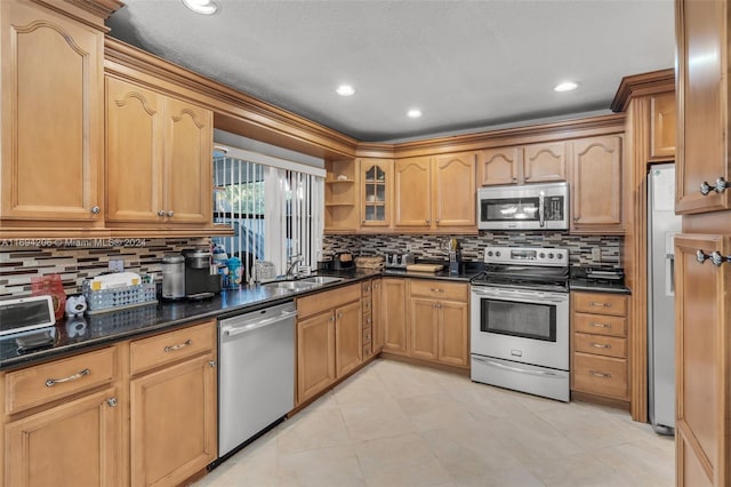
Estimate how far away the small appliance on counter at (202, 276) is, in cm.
237.3
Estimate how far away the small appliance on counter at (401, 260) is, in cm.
422.7
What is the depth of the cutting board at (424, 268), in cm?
384.0
